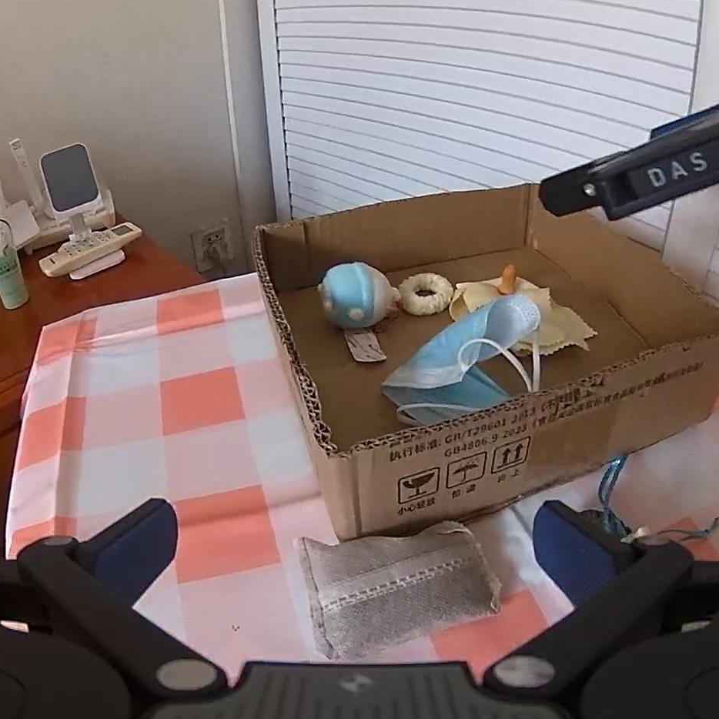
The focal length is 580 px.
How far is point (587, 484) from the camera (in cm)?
30.4
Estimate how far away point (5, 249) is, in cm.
55.7
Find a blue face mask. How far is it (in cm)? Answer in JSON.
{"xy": [440, 382], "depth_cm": 30.6}
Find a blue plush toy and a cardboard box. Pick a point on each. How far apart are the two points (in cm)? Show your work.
Blue plush toy: pixel (355, 295), depth ~ 38.0 cm
Cardboard box: pixel (654, 365), depth ~ 26.4 cm
Offset in the image plane ~ 15.9 cm
Depth offset = 38.0 - 26.4 = 11.6 cm
Distance = sqrt(offset in the image plane**2 + depth offset**2) = sqrt(15.9**2 + 11.6**2) = 19.7 cm
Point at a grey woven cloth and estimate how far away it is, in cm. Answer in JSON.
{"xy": [376, 594], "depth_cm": 24.2}
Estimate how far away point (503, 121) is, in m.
0.623
